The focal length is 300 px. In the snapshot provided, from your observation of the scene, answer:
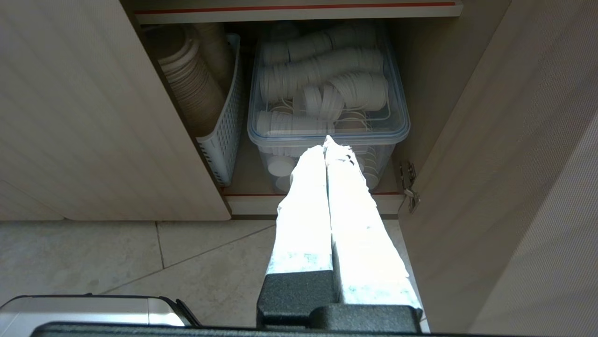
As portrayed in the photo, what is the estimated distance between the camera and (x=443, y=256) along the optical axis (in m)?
0.506

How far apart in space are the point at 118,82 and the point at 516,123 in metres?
0.468

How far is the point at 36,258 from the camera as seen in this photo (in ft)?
2.480

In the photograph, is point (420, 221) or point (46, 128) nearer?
point (46, 128)

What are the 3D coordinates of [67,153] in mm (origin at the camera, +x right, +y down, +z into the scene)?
(-401, -27, 514)

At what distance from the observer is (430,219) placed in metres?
0.545

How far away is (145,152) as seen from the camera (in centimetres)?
50.8

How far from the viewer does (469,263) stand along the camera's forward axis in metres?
0.429

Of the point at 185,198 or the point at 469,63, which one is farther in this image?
the point at 185,198

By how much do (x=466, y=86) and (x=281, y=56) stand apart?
42.3 cm

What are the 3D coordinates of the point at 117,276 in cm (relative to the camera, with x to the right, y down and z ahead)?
(-44.5, 26.0, 72.5)

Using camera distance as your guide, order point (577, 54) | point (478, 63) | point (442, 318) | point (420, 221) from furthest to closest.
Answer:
point (420, 221)
point (442, 318)
point (478, 63)
point (577, 54)

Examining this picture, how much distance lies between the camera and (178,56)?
0.512 meters

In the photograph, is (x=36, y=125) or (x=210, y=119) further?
(x=210, y=119)

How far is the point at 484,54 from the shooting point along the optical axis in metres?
0.353

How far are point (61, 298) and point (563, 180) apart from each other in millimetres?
641

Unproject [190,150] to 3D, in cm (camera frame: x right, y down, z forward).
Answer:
(-18.4, -3.2, 50.5)

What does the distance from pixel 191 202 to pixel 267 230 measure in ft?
0.698

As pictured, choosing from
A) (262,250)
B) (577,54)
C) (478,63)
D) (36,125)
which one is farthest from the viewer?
(262,250)

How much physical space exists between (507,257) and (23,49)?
608mm

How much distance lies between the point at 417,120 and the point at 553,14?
323 millimetres

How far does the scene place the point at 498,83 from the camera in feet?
1.095

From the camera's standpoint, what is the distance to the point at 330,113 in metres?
0.619
